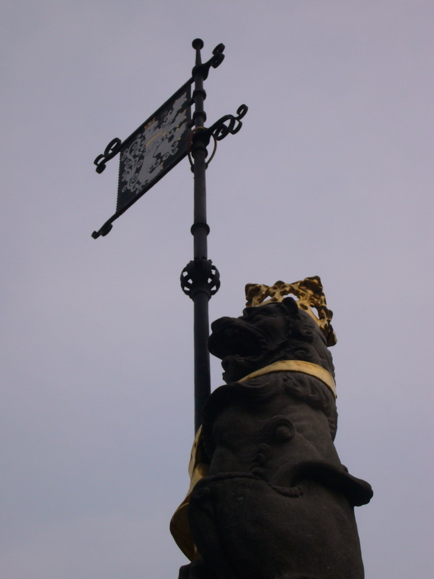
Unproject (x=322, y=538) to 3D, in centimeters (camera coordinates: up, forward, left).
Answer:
(-110, 342, -47)

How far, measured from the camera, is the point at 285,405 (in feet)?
13.8

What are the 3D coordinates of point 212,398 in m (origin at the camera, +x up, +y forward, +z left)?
(-0.59, 4.21, 0.03)

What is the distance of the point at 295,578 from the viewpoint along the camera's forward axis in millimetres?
3211

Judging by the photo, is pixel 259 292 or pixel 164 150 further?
pixel 164 150

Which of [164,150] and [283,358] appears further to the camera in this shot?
[164,150]

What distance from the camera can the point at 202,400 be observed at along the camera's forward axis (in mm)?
4617

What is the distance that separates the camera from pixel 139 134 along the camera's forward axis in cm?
743

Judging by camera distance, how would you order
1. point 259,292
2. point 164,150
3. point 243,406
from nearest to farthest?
point 243,406 → point 259,292 → point 164,150

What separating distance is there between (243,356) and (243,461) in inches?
36.4

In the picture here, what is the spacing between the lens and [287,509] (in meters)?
3.45

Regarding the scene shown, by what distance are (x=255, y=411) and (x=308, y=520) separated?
2.64 feet

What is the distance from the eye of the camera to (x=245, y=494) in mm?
3488

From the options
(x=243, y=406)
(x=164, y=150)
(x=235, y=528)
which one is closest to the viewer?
(x=235, y=528)

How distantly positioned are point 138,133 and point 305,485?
4.67 meters

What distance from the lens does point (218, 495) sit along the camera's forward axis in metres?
3.54

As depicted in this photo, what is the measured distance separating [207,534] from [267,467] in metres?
0.48

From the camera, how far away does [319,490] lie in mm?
3650

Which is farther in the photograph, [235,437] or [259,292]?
[259,292]

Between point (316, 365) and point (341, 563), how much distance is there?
53.7 inches

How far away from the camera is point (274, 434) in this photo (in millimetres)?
3936

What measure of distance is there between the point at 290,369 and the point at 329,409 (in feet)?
1.02

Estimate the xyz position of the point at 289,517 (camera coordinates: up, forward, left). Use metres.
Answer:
(-1.01, 3.42, -0.32)
